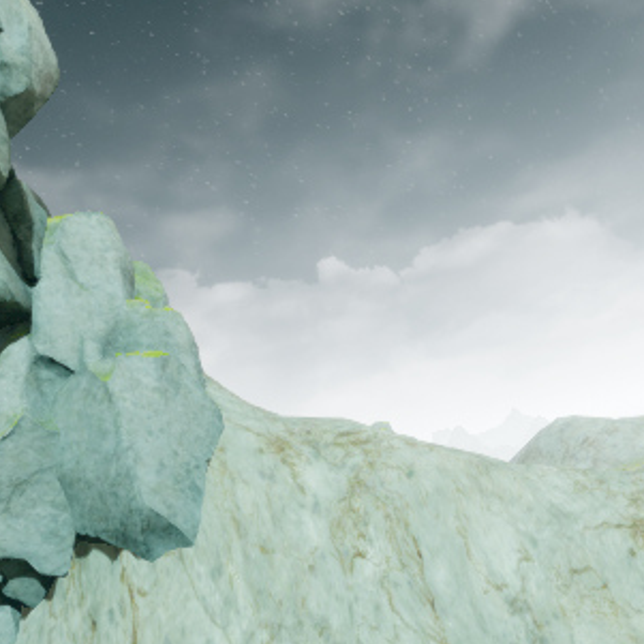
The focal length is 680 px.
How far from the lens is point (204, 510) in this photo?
2181cm

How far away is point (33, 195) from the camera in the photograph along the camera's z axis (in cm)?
2472

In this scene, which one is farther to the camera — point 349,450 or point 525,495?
point 349,450

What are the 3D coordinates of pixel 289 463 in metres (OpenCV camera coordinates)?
(-1.01, 4.90, 22.94)

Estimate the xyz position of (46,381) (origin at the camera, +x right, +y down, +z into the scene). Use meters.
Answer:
(-8.53, 2.17, 23.04)

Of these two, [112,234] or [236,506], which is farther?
[112,234]

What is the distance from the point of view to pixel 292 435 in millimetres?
24482

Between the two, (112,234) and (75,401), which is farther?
(112,234)

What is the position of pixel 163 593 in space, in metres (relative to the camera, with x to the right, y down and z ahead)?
(-4.77, 8.38, 20.53)

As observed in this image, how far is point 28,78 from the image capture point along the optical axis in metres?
23.4

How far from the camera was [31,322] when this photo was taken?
23.3 m

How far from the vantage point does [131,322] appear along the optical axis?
80.2ft

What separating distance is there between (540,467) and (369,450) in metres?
6.30

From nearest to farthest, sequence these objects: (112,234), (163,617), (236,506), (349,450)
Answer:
(163,617), (236,506), (349,450), (112,234)

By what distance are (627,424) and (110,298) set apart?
1667 inches

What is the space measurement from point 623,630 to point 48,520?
17.9m

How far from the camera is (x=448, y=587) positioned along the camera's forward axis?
19683 millimetres

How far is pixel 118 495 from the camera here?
21004 millimetres

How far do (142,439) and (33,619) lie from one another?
24.2ft

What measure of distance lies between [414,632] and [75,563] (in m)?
11.0

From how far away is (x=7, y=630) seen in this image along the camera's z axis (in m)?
22.4

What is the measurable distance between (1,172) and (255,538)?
41.3 ft

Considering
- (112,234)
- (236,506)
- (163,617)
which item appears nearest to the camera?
(163,617)
